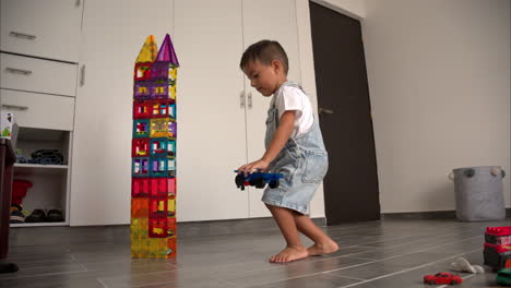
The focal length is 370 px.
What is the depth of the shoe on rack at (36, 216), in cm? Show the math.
Opposite edges: (25, 218), (45, 218)
Physical span: about 10.3 cm
Span in pixels = 45 - 25 = 20 px
Depth = focal length * physical span / span in pixels = 370 * 10.3 / 20 = 190.6 cm
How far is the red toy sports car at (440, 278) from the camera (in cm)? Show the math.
Opposite edges: (423, 278), (462, 278)
Physical span: about 8.4 cm
Span in pixels = 462 - 423 = 39 px
Depth = focal length * physical span / span in pixels = 370 * 8.4 / 39 = 79.7 cm
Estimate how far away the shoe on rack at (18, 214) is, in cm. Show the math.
Opposite edges: (17, 204), (17, 222)
Physical span: about 9.5 cm
Span in pixels = 222 - 204 = 18 px
Depth = focal length * physical span / span in pixels = 370 * 9.5 / 18 = 195.3 cm
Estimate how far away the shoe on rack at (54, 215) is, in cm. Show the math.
Opposite edges: (46, 216), (64, 216)
Physical span: about 9.8 cm
Span in pixels = 64 - 46 = 18 px
Depth = focal length * physical span / span in pixels = 370 * 9.8 / 18 = 201.4 cm
